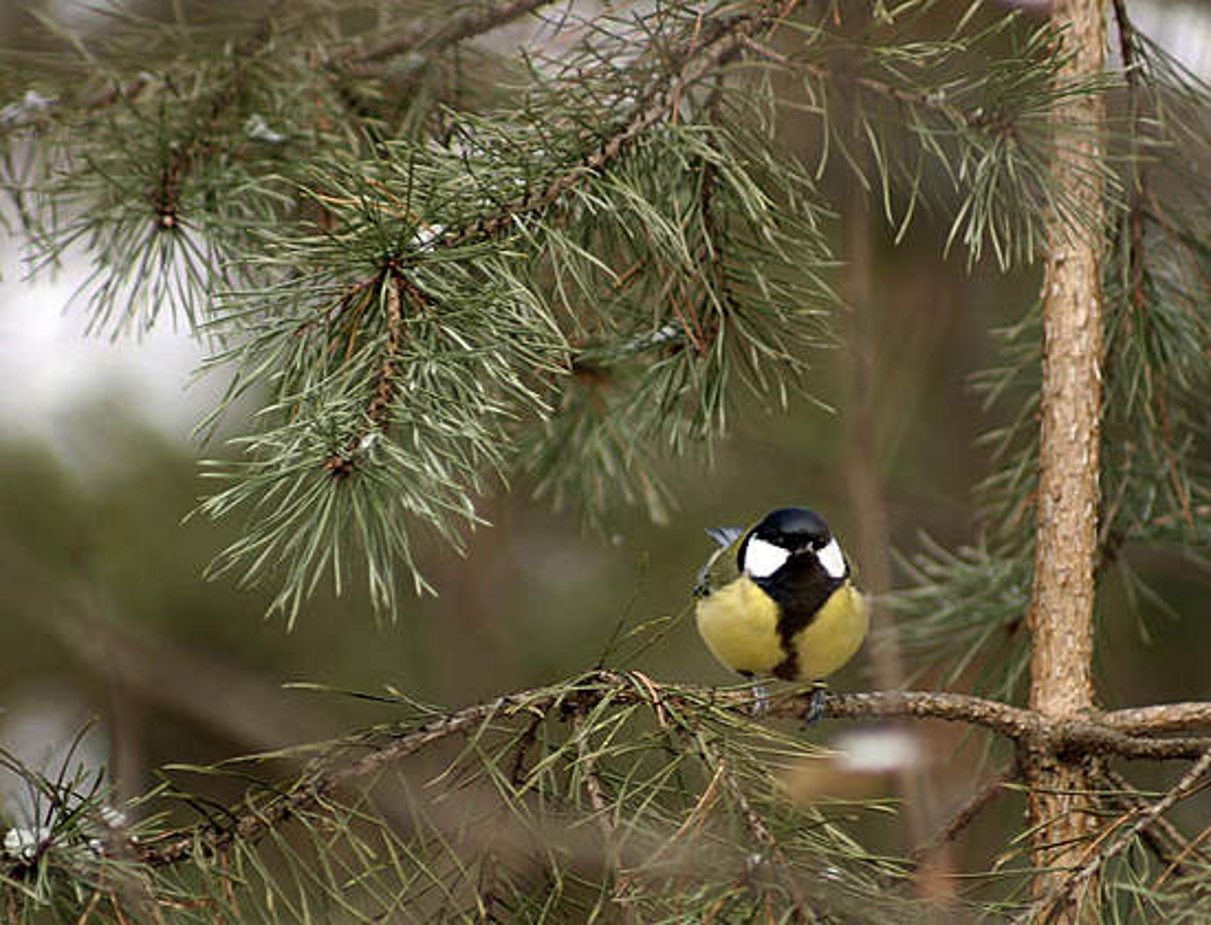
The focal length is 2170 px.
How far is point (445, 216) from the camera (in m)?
0.615
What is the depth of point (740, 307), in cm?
68.8
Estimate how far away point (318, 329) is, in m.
0.605
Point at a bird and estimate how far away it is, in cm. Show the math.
Position in the image: (780, 602)
Edges: (747, 529), (822, 712)
Apparent size = sqrt((822 - 747)^2 + (712 - 529)^2) = 198 px
Physical size: about 7.2 cm
Distance = focal length * physical size / apparent size = 2170 * 7.2 / 198 = 78.9 cm
